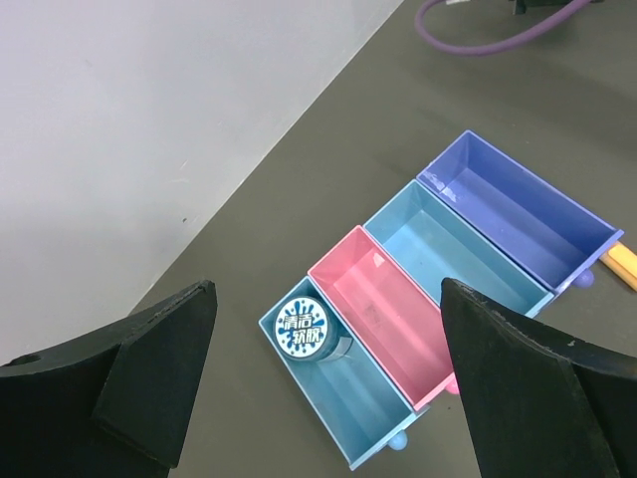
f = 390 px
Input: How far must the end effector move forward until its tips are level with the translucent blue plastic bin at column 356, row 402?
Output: 0.053 m.
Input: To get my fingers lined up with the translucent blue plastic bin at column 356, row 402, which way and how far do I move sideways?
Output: Right 0.034 m.
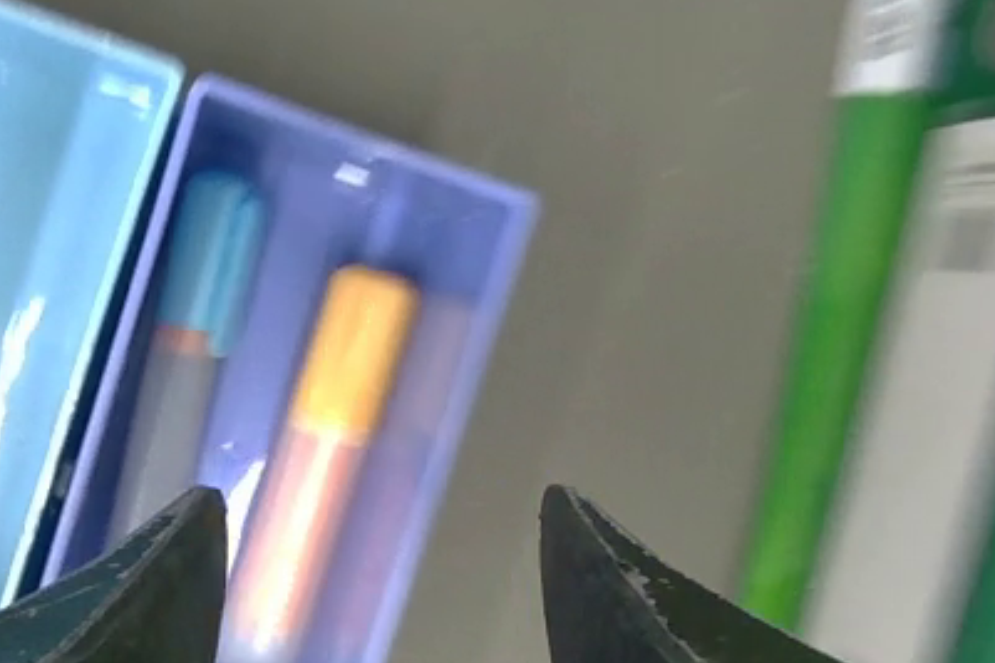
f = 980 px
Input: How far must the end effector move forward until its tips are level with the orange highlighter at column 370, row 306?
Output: 0.101 m.
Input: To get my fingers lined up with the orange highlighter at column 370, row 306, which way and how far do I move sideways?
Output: Left 0.005 m.
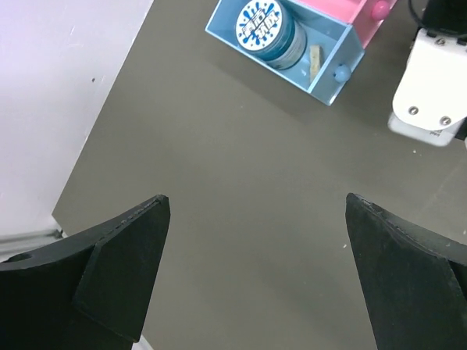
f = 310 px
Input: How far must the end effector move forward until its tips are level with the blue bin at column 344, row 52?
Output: 0.206 m.
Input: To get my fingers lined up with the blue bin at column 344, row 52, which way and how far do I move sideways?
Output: Right 0.090 m.
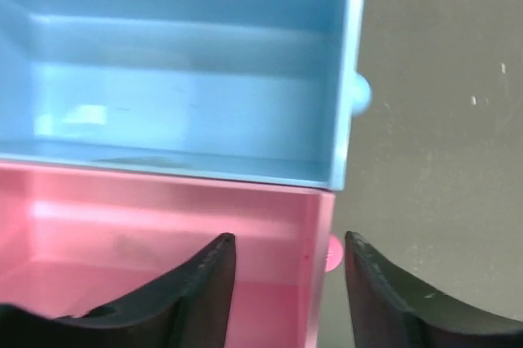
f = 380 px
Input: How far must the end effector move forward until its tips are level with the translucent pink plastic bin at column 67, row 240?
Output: 0.040 m.
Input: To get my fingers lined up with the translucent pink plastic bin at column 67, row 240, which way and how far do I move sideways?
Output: Left 0.131 m.
